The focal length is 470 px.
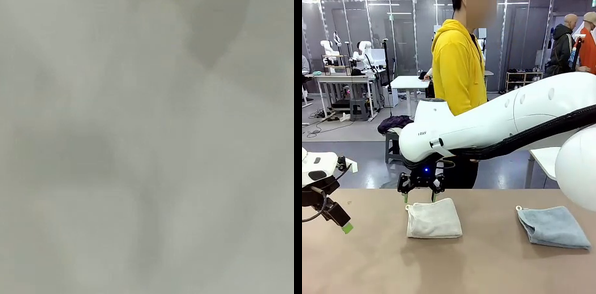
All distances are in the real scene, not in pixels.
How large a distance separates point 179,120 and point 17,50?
0.105 meters

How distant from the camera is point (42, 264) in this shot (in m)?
0.265

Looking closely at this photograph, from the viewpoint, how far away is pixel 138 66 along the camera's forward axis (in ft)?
0.926

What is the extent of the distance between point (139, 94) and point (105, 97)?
0.067 ft

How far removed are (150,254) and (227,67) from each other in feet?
0.412

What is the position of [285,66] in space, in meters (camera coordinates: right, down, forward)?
(0.093, -0.054, 0.305)

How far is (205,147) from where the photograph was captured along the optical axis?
290 mm

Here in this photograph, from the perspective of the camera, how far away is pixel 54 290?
0.266 meters

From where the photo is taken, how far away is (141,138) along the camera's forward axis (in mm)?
281

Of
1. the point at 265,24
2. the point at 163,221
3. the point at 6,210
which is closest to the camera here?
the point at 6,210

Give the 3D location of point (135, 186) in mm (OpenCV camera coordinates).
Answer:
(-7, 23, 279)

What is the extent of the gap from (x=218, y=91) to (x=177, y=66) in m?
0.030

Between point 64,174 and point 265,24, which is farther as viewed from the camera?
point 265,24

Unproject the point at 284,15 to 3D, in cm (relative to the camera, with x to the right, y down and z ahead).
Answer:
(9.5, -9.0, 30.7)

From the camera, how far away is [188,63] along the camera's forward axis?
0.950 feet

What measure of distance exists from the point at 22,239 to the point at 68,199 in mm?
36

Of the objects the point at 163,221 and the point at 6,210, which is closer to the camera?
the point at 6,210

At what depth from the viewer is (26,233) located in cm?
26.4

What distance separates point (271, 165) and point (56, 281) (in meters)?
0.153

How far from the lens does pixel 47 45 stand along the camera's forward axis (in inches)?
10.66

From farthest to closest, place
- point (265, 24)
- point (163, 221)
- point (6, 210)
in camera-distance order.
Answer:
point (265, 24) > point (163, 221) > point (6, 210)

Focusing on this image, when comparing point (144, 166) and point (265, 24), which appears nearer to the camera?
point (144, 166)

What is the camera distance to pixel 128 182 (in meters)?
0.278
